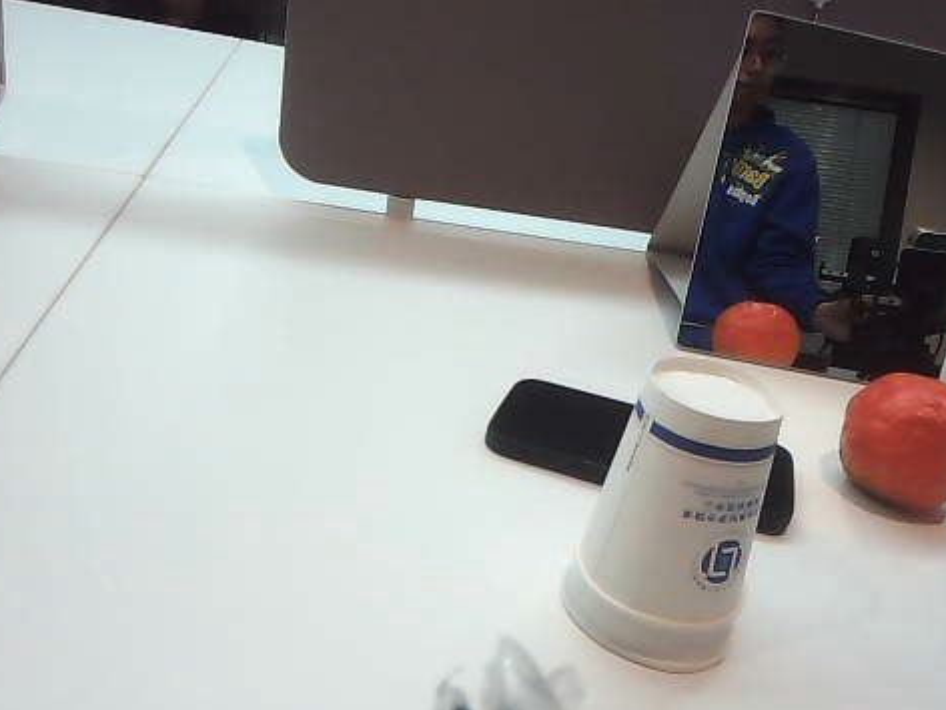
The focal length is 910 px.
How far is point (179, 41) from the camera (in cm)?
121.3
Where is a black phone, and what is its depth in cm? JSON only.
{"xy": [560, 428], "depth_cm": 48.2}
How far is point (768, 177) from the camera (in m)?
0.625
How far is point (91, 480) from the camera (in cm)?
38.0
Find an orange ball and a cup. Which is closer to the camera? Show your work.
Orange ball: at (760, 331), depth ≈ 64.5 cm
Cup: at (662, 556), depth ≈ 33.5 cm
Compare the depths: 33.5 < 64.5
Closer to the camera: cup
